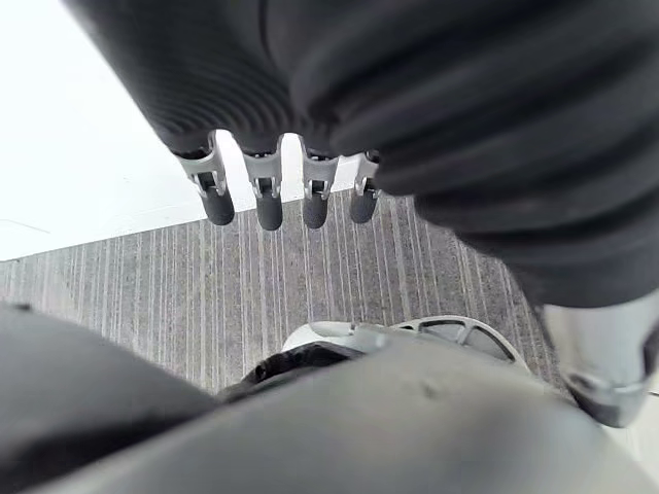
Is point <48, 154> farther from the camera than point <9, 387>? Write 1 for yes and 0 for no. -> 1
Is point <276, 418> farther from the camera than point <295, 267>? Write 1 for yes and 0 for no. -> 0
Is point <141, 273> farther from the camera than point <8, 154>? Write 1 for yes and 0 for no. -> 1
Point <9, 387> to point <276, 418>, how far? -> 0.054 m
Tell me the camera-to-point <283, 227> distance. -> 0.655 m
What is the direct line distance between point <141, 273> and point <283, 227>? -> 0.354 m
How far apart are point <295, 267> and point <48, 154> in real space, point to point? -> 0.446 m
